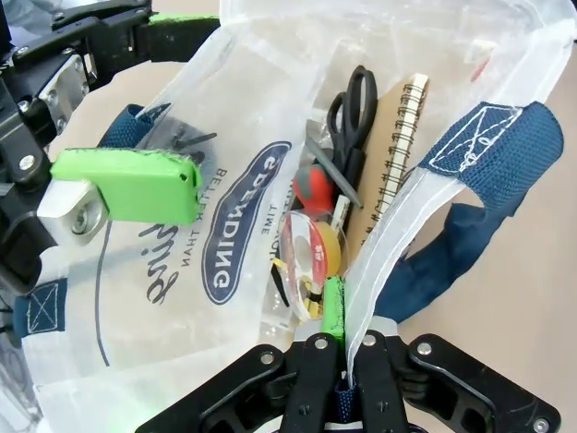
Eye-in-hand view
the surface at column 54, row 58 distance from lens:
13.0 centimeters
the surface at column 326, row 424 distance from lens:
7.3 centimeters
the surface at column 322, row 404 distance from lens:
7.5 centimeters
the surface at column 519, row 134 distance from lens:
7.9 centimeters
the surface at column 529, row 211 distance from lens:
28.5 centimeters
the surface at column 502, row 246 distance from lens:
29.3 centimeters
